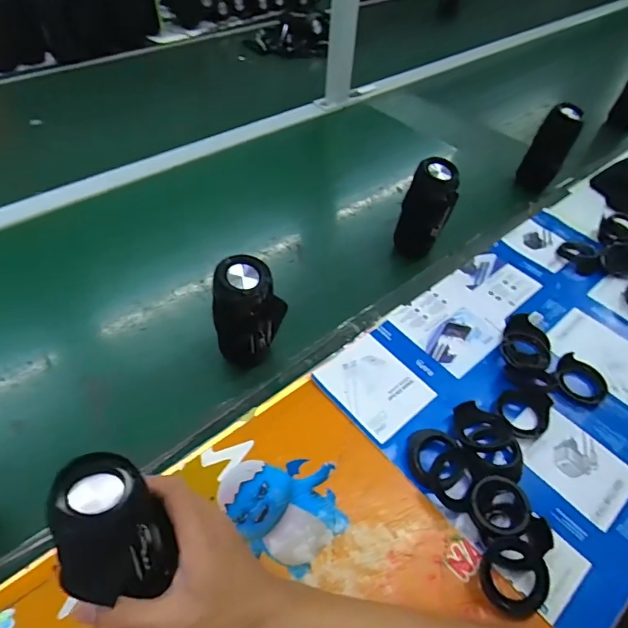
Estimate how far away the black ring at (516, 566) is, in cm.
42.0
